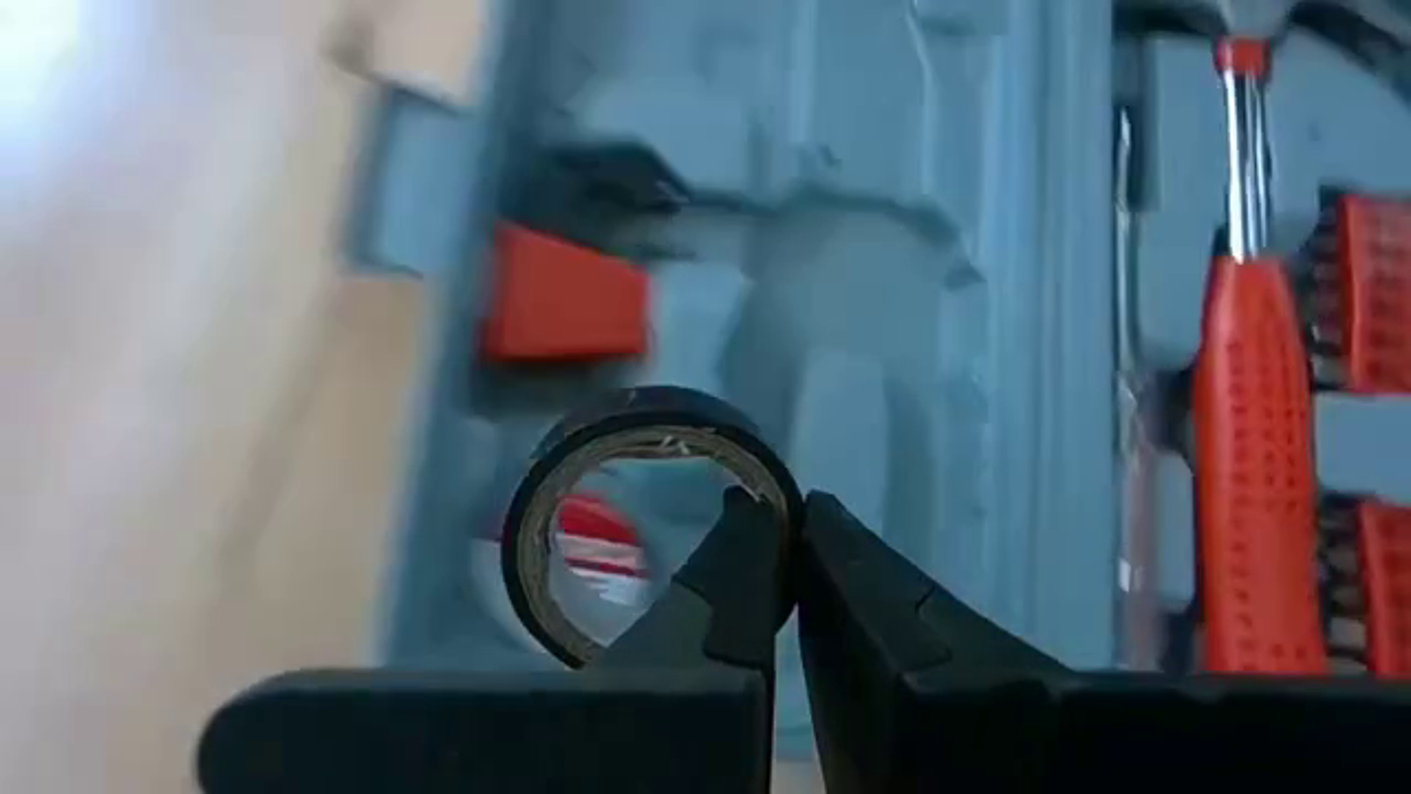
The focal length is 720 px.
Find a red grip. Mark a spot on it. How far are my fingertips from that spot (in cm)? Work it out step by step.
Where the fingertips would meet: at (777, 528), depth ≈ 11.0 cm
Red grip: at (1251, 367), depth ≈ 15.9 cm
Forward = object depth − fingertip depth = 15.9 − 11.0 = 4.9 cm
Right of the fingertips ≈ 11.1 cm
Down from the fingertips ≈ -2.7 cm
Straight-line distance = √(forward² + right² + down²) = √(4.9² + 11.1² + (-2.7)²) = 12.4 cm
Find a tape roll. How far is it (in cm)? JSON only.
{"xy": [653, 422], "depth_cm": 10.1}
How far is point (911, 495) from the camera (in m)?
0.158
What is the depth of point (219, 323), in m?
0.161
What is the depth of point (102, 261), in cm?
16.2
